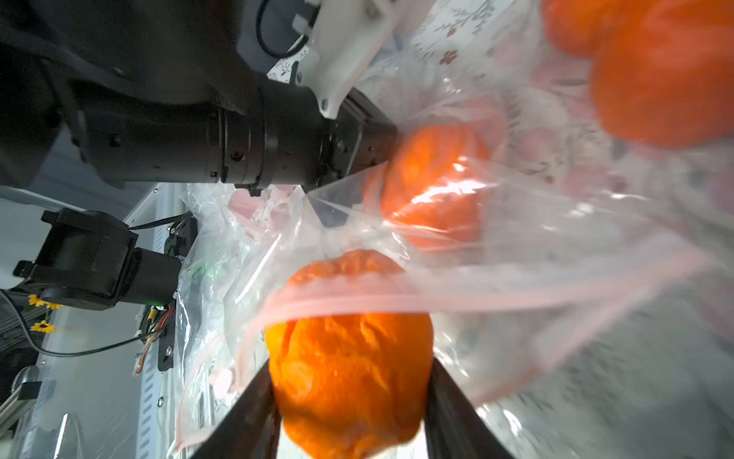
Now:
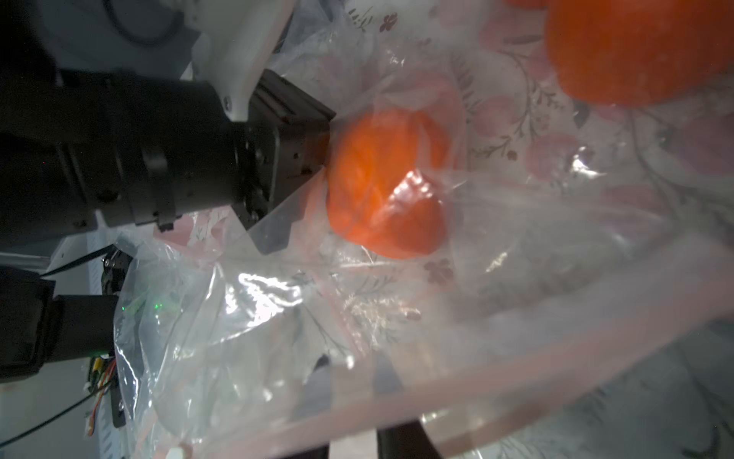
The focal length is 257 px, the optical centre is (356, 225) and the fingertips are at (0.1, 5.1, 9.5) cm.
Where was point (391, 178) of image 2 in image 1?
[441, 173]
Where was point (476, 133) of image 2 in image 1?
[518, 157]
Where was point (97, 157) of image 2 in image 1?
[238, 128]
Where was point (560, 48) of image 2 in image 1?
[601, 90]
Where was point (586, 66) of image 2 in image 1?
[621, 108]
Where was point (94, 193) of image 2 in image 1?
[230, 152]
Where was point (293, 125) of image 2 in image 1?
[372, 125]
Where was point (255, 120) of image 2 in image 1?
[343, 119]
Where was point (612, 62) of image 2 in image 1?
[644, 105]
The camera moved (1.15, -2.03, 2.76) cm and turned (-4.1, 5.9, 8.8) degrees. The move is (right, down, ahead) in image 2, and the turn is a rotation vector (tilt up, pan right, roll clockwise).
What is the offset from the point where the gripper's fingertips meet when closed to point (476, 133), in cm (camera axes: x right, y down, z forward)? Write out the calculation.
In image 1: (518, 157)
Lens distortion: small, but non-square pixels can throw off triangulation
Depth by eye: about 16.3 cm
Right of the camera: about 7.7 cm
Down from the camera: about -5.4 cm
Offset = (right, down, depth) - fingertips = (7.7, -5.4, 16.3) - (0.1, 5.1, 9.5) = (7.6, -10.5, 6.8) cm
Between the fingers? no
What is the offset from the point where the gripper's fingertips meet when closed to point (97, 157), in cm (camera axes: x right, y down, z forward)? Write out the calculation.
In image 1: (238, 128)
Lens distortion: small
Without the rotation = (238, 128) rotated by (4.1, -5.9, -8.8) degrees = (184, 123)
Parallax in x = 184 - 97 = 87 px
Pixels from centre = 184 - 356 = -172 px
Depth = (focal length * move right - pixels from centre * move ahead) / parallax = (257 * 1.15 - (-172) * 2.76) / 87 = (295.55 - (-474.72)) / 87 = 770.27 / 87 = 8.9 cm
Right of the camera = (x - centre x) * depth / focal length = (97 - 356) * 8.9 / 257 = -9.0 cm
Down from the camera = (y - centre y) * depth / focal length = (157 - 225) * 8.9 / 257 = -2.4 cm
Offset = (right, down, depth) - fingertips = (-9.0, -2.4, 8.9) - (0.1, 5.1, 9.5) = (-9.1, -7.5, -0.6) cm
Between the fingers? no
